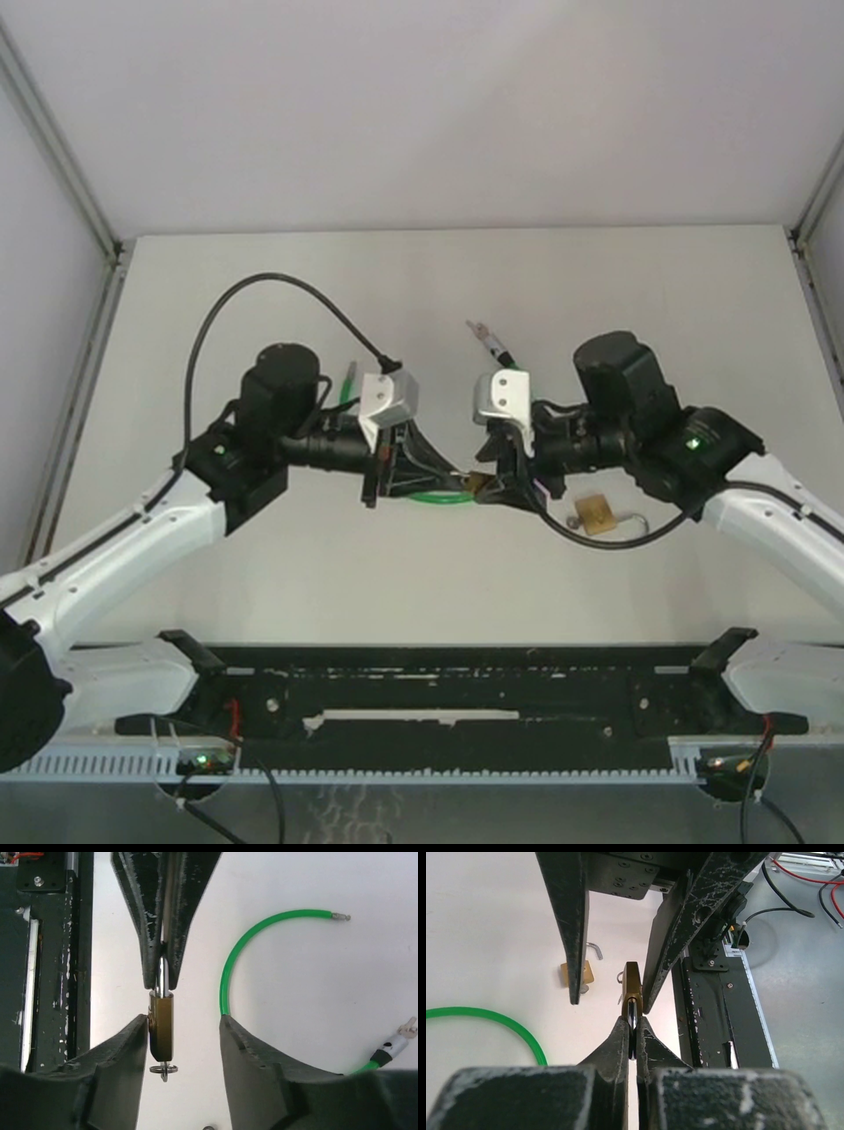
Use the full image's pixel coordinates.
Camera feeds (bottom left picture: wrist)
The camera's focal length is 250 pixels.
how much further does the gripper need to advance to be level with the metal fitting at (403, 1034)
Approximately 10.3 cm.
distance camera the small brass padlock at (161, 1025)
Approximately 12.0 cm.
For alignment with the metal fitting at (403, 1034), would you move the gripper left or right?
Right.
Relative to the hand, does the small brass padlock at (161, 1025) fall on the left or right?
Left.
